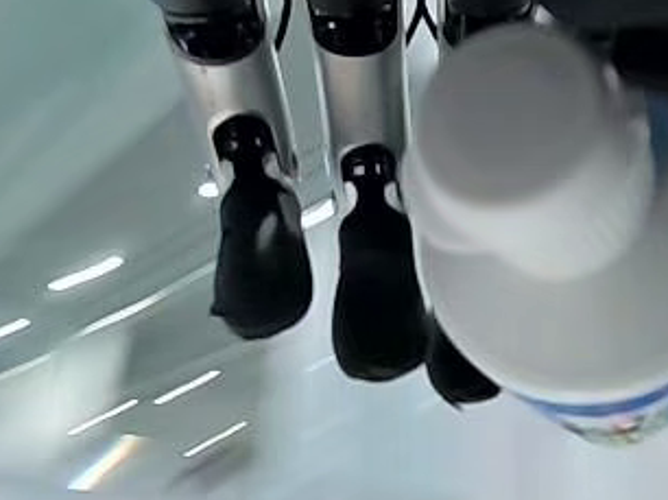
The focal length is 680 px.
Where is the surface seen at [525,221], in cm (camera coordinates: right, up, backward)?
(2.6, 0.4, -9.1)

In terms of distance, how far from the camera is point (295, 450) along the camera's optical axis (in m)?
0.605

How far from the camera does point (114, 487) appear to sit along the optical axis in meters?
0.497

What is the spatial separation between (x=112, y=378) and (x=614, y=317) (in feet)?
1.570

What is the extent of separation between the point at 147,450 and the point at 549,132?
0.492m

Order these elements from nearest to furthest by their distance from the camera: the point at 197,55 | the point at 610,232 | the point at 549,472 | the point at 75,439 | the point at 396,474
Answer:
the point at 610,232 < the point at 197,55 < the point at 75,439 < the point at 396,474 < the point at 549,472

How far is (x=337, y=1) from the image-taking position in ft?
0.375

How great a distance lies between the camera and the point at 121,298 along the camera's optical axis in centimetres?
55.1

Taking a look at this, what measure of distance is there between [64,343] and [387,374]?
0.428m

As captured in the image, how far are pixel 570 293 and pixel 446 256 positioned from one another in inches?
0.87

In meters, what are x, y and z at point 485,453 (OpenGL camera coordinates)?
(0.179, -0.242, -0.779)

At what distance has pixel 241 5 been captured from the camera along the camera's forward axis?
0.107 meters

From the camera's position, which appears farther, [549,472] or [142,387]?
[549,472]

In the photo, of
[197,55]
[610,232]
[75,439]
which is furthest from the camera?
[75,439]

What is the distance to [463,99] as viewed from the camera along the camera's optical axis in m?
0.095

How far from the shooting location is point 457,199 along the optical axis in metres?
0.094

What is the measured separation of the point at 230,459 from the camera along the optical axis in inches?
22.11

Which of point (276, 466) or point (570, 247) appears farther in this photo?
point (276, 466)

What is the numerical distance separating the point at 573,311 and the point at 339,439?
0.572 m

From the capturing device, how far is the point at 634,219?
8.9cm

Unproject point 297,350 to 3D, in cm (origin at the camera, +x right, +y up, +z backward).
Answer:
(-3.3, -9.6, -64.4)

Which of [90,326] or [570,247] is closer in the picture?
[570,247]
